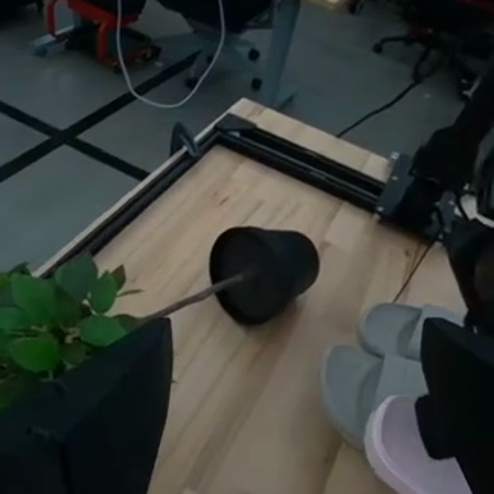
To aim the TCP right at the pink slide, is that up or down in the image?
=> down
can u tell if the pink slide is left or right of gripper
=> right
How far should the end effector advance along its axis to be level with the pink slide (m)? No need to be exact.
=> 0.23
